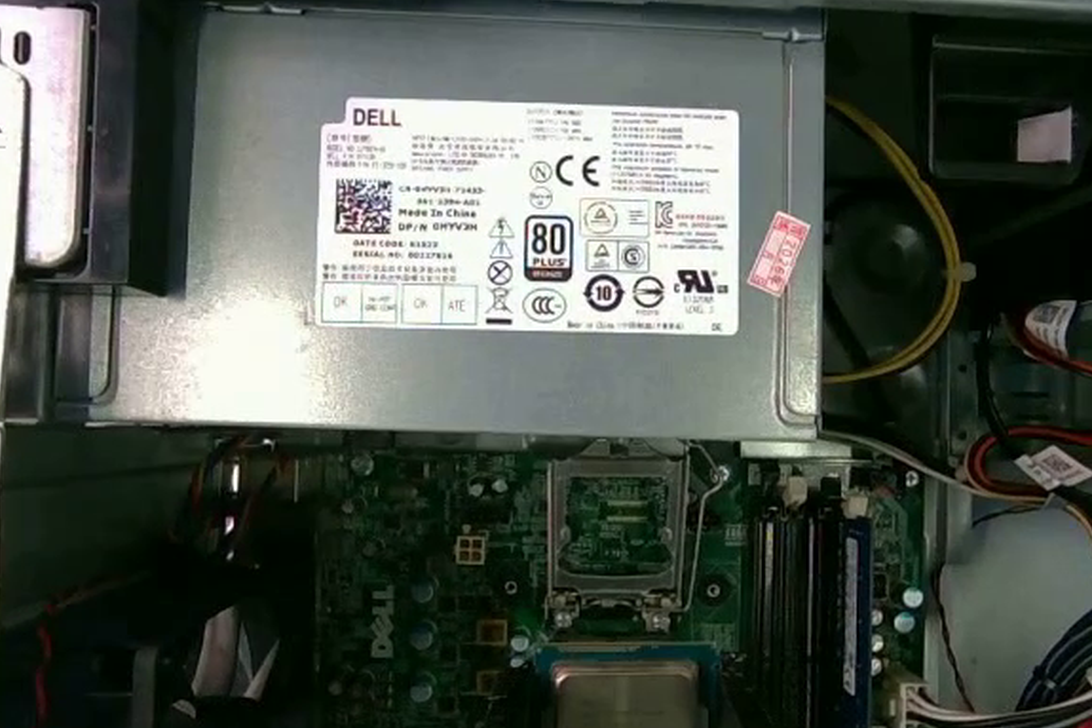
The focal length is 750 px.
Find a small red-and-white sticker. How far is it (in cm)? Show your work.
Pixel: (790, 251)
Edge pixels: (763, 290), (796, 217)
Apparent size = √((796 − 763)² + (290 − 217)²) = 80 px
True size ≈ 1.5 cm
Distance from the camera = focal length × true size / apparent size = 750 × 1.5 / 80 = 14.1 cm
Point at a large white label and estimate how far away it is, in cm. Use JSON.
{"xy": [528, 221], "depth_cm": 13.9}
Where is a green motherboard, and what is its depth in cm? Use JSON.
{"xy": [395, 601], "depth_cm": 27.5}
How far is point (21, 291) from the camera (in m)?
0.124
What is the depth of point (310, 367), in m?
0.136
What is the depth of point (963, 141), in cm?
14.8
